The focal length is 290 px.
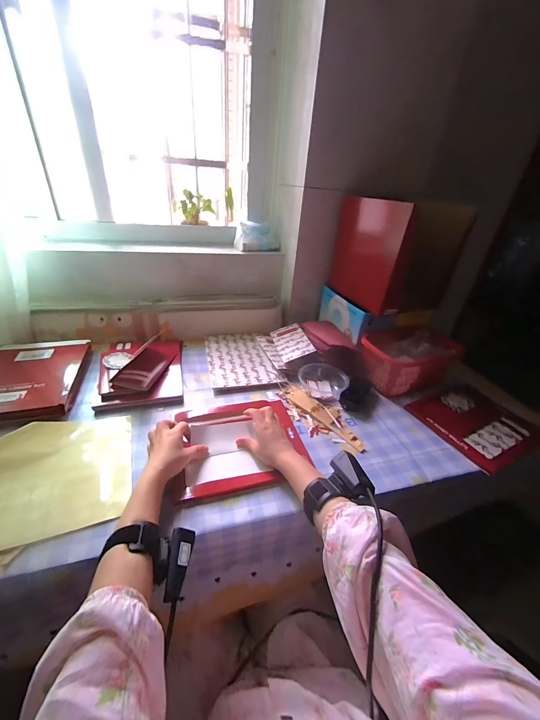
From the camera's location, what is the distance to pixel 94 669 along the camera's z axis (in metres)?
0.23

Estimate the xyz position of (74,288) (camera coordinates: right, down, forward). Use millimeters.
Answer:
(-530, -193, 782)

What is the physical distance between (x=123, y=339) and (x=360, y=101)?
83.9 cm

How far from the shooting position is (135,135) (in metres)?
0.99

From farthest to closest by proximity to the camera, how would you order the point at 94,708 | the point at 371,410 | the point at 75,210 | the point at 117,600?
the point at 75,210, the point at 371,410, the point at 117,600, the point at 94,708

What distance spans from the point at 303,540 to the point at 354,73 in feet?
3.16

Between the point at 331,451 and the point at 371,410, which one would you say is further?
the point at 371,410

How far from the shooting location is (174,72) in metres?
0.94

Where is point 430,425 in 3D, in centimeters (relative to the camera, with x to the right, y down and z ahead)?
(33.7, 13.7, 60.5)

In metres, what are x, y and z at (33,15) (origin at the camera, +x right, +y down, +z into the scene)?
(-0.525, -0.765, 0.641)

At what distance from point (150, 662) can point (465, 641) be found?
0.27 m

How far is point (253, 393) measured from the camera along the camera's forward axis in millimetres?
664

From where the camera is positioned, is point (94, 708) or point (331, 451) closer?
point (94, 708)

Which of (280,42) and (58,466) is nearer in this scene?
(58,466)

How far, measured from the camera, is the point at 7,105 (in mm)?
655

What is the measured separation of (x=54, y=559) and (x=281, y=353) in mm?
565

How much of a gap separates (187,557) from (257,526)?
0.11 metres

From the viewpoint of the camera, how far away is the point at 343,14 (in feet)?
1.91

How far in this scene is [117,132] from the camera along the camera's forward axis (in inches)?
38.18

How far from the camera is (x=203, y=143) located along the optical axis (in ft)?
3.49

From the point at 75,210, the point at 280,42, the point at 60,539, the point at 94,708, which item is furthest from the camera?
the point at 75,210

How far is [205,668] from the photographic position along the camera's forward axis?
41.8 centimetres

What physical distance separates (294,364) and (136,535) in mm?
492
